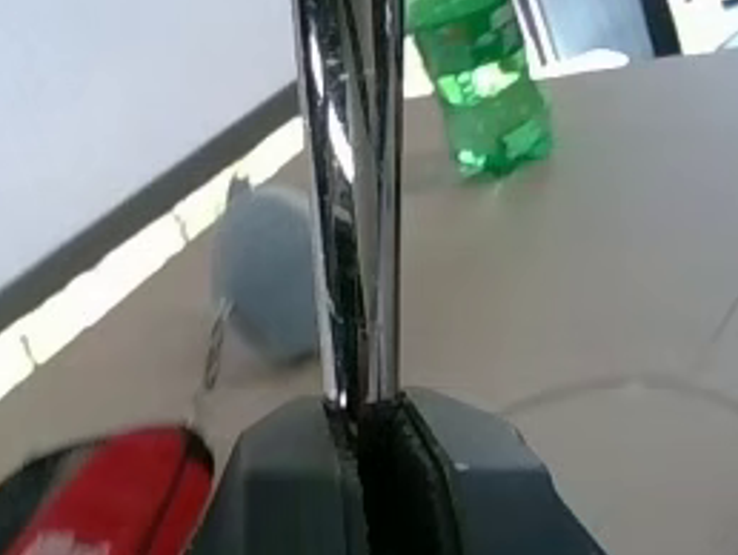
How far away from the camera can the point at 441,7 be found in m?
0.624

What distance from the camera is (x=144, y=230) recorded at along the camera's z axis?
35.83 inches

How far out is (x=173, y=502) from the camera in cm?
43.2

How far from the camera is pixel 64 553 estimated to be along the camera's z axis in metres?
0.416

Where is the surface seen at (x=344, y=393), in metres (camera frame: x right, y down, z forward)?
(-0.002, 0.010, 0.097)

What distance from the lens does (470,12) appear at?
2.049 feet

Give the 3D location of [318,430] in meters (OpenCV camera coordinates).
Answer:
(-0.004, 0.011, 0.083)

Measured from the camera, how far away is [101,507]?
437mm

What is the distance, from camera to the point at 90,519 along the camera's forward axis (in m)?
0.432

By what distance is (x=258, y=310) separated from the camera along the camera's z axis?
528 mm

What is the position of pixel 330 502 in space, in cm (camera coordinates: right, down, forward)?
(-0.3, 1.5, 7.4)

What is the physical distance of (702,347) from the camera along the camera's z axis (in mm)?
433
